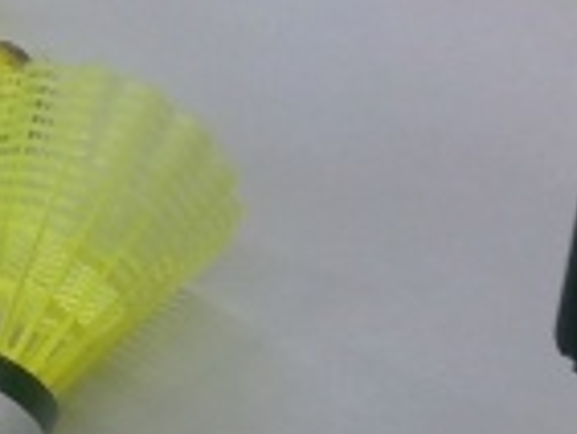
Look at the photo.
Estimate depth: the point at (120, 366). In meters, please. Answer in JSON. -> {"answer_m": 0.192}
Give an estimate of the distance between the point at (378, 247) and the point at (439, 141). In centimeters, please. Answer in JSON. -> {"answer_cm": 6.2}
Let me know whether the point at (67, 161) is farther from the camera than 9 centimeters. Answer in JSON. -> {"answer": true}
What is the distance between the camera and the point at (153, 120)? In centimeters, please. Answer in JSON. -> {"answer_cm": 17.3}
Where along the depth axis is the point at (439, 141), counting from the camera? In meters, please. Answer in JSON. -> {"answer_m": 0.289}
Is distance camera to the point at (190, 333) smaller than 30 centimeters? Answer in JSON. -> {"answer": true}
